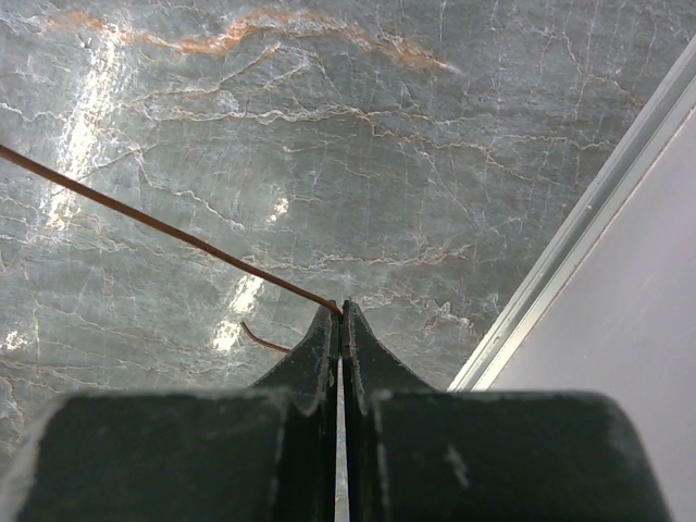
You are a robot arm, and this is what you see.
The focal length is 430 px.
The distance between the camera and the spot at pixel (x=543, y=145) comes out to 19.8 cm.
The distance from the camera to the spot at pixel (x=75, y=383) is 22.5 cm.
Between the spot at pixel (x=263, y=324) and the spot at pixel (x=246, y=72), the one that comes first in depth is the spot at pixel (x=246, y=72).
From where the picture was taken, the spot at pixel (x=468, y=149) is about 19.7 cm away.
The z-distance from the camera to the spot at pixel (x=636, y=139) is 19.9 cm.
